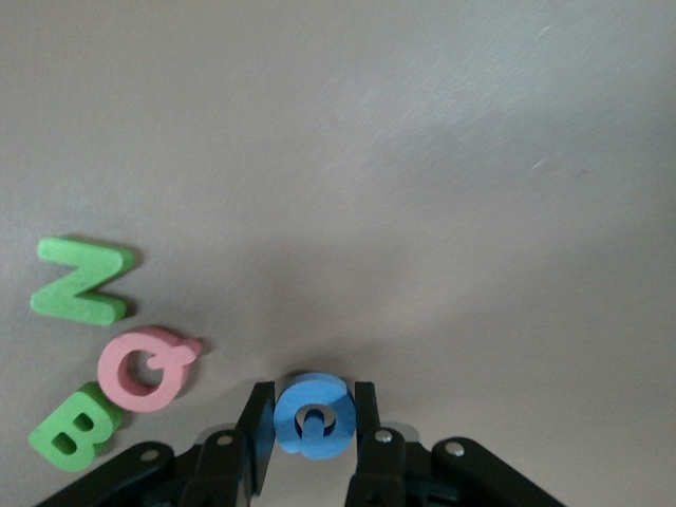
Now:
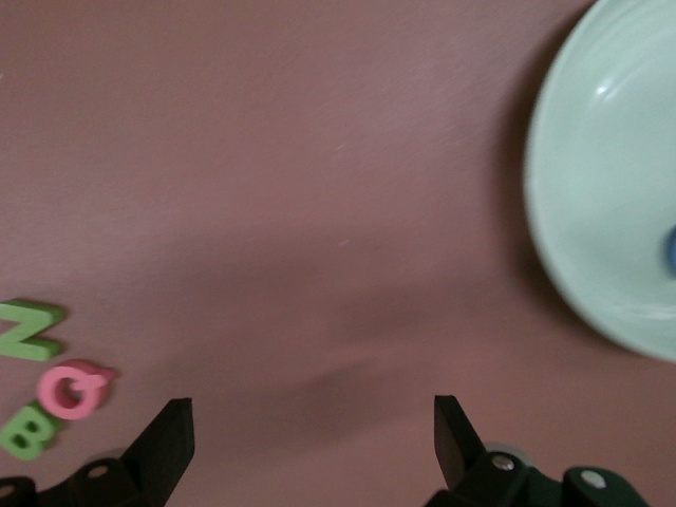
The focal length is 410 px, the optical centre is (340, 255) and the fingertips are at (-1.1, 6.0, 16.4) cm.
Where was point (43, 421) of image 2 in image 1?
[100, 415]
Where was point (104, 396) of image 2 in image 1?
[188, 378]
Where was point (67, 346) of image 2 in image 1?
[137, 307]
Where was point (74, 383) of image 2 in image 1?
[149, 359]
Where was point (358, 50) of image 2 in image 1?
out of view
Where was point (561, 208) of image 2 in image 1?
out of view
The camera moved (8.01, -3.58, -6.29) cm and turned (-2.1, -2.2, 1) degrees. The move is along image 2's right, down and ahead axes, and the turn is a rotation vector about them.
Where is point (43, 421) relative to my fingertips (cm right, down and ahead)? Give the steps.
In image 1: (100, 415)
Lens distortion: small
Without the rotation = (100, 415) rotated by (2.1, 2.2, -1) degrees = (126, 399)
Parallax in x = 126 - 43 = 83 px
Pixels from centre = 126 - 340 = -214 px
Depth = (focal length * move right - pixels from centre * move ahead) / parallax = (410 * 8.01 - (-214) * (-6.29)) / 83 = (3284.1 - 1346.06) / 83 = 1938.04 / 83 = 23.3 cm
Right of the camera: about -17.1 cm
Down from the camera: about 9.6 cm
From the fingertips = (right, down, depth) - fingertips = (-17.1, 9.6, 23.3) - (-1.1, 6.0, 16.4) = (-16.0, 3.6, 6.9) cm
Is that point where the fingertips would close? no
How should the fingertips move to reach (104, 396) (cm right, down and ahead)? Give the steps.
In image 1: (188, 378)
Lens distortion: small
Without the rotation = (188, 378) rotated by (2.1, 2.2, -1) degrees = (209, 363)
Parallax in x = 209 - 104 = 105 px
Pixels from centre = 209 - 340 = -131 px
Depth = (focal length * move right - pixels from centre * move ahead) / parallax = (410 * 8.01 - (-131) * (-6.29)) / 105 = (3284.1 - 823.99) / 105 = 2460.11 / 105 = 23.4 cm
Right of the camera: about -13.6 cm
Down from the camera: about 8.2 cm
From the fingertips = (right, down, depth) - fingertips = (-13.6, 8.2, 23.4) - (-1.1, 6.0, 16.4) = (-12.5, 2.2, 7.0) cm
Is that point where the fingertips would close? no
